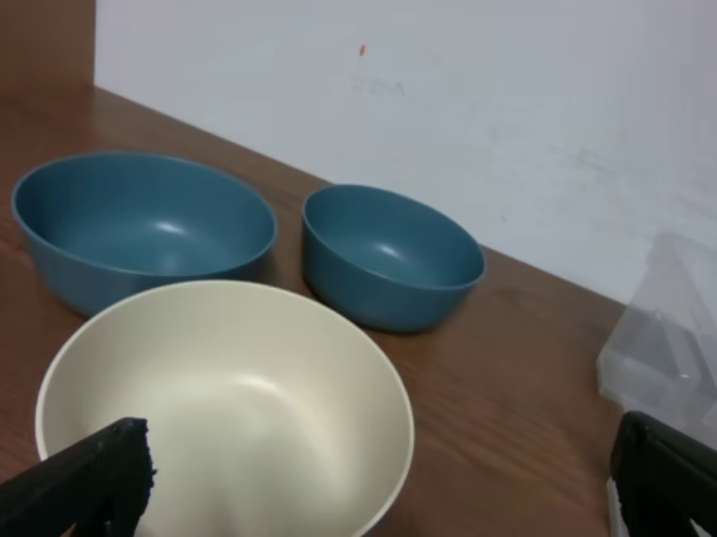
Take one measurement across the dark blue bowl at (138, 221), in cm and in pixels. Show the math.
Actual size ≈ 16.0 cm
Edges: (28, 248), (258, 195)
Size in the image = √((258 - 28)² + (248 - 195)²) = 236 px
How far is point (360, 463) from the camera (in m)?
0.26
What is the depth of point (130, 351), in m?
0.26
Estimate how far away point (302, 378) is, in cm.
29.9
